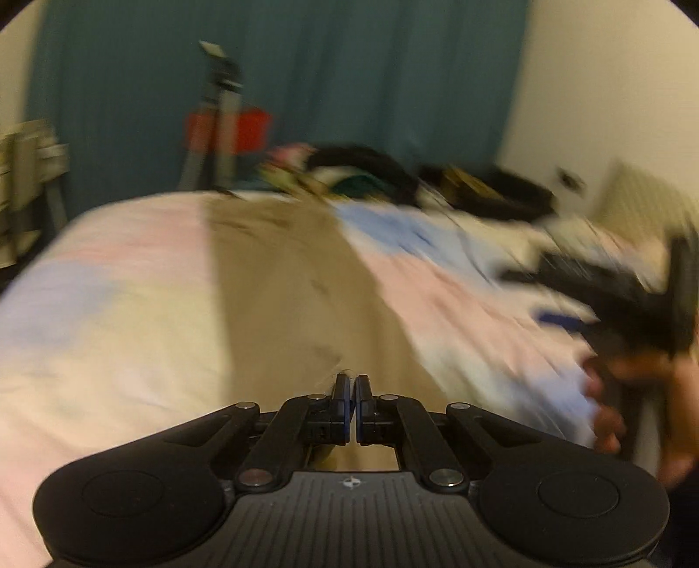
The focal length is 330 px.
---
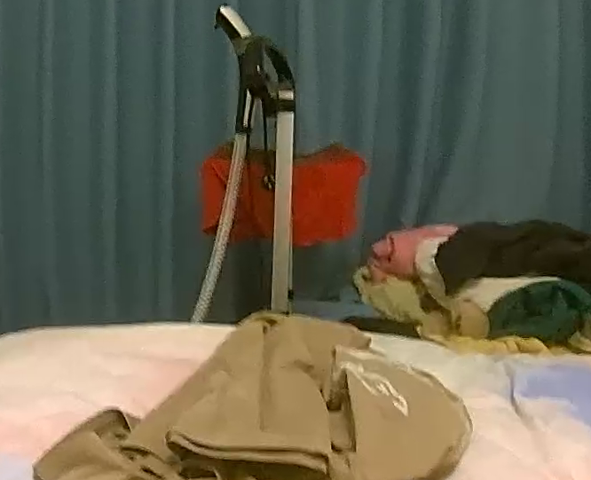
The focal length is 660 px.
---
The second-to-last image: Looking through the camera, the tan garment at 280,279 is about 45 cm away.
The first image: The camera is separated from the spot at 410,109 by 165 cm.
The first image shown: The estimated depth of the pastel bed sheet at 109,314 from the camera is 31 cm.
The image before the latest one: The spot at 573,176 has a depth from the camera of 148 cm.
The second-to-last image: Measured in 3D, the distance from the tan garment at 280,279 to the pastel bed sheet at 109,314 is 24 cm.
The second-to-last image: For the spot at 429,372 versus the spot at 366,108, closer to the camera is the spot at 429,372.
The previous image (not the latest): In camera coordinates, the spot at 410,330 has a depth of 40 cm.
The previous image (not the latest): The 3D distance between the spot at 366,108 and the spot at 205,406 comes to 179 cm.
